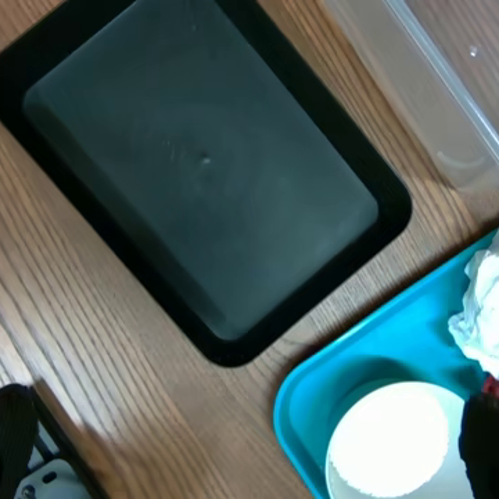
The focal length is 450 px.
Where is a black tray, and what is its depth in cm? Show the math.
Pixel: (230, 331)
Edges: (97, 231), (299, 58)
Apparent size = √((299 - 97)² + (231 - 58)²) = 266 px
True size ≈ 20.5 cm
Distance = focal length · true size / apparent size = 450 · 20.5 / 266 = 34.7 cm
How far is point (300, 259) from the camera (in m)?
0.35
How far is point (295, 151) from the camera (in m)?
0.35
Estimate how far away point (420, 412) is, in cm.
35.5
